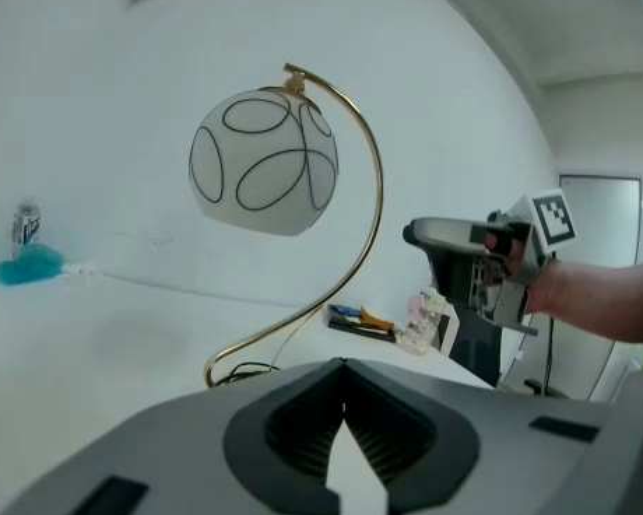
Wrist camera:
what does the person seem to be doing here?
it looks like someone is using hand-held grippers to do something with the table lamp.

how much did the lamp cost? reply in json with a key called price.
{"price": "can't tell from the photo"}

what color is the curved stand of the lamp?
shiny gold

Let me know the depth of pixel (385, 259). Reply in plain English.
It's about 75.7 cm away.

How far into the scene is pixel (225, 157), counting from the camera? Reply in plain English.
Maybe 12.8 cm.

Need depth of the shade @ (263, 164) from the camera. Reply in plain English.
I'd estimate 13.0 cm.

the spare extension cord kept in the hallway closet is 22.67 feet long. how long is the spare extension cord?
22.67 feet

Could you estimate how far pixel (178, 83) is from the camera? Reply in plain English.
Roughly 42.0 cm from the viewpoint.

